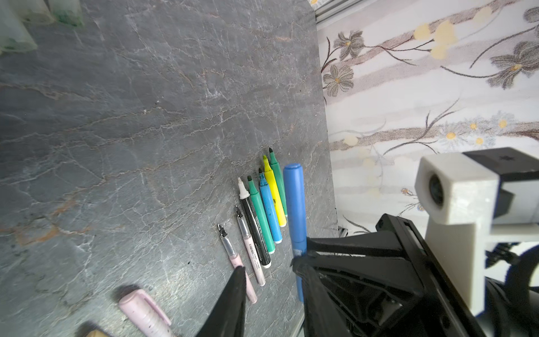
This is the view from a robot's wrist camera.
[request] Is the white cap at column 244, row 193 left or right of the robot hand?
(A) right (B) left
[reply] (B) left
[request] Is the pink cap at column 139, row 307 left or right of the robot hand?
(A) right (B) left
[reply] (B) left
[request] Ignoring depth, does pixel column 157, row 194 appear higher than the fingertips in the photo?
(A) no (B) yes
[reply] (B) yes
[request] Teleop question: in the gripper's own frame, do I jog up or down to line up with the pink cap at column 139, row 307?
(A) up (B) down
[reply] (B) down
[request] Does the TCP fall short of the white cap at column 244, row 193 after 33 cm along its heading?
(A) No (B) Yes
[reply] (A) No
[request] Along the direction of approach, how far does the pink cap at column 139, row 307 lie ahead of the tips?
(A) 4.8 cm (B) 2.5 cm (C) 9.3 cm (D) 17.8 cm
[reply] (B) 2.5 cm
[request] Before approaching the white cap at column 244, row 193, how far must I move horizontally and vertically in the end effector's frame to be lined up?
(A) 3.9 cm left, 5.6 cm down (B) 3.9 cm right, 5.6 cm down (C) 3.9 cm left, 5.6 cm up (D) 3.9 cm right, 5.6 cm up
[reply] (A) 3.9 cm left, 5.6 cm down
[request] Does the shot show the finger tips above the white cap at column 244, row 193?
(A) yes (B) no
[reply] (B) no
